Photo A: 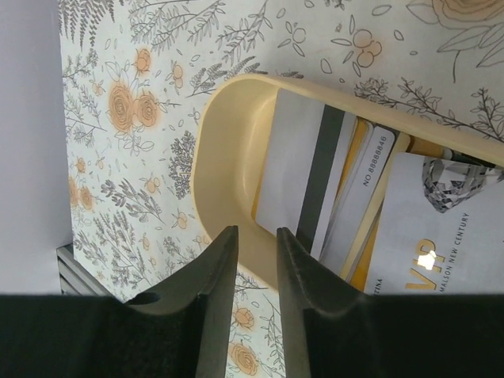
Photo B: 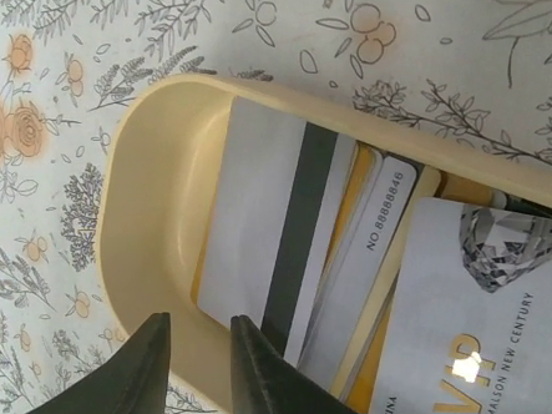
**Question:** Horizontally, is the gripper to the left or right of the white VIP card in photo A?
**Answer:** left

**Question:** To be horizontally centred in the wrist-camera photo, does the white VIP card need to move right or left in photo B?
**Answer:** left

